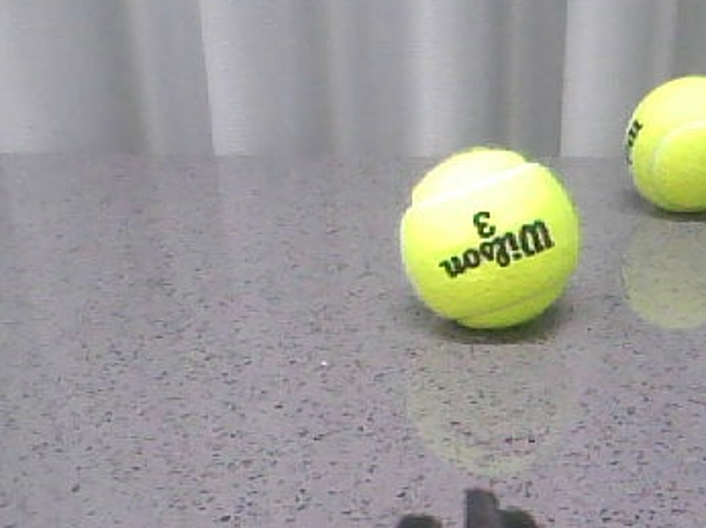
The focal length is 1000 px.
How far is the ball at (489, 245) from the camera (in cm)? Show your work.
Physical span ≈ 6.6 cm
Endpoints: (489, 149), (489, 327)
Span in pixels = 327 - 149 = 178 px
Depth = focal length · physical span / span in pixels = 1000 · 6.6 / 178 = 37.1 cm
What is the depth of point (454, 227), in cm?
36.0
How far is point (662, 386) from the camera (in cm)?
34.4
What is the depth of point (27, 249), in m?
0.495
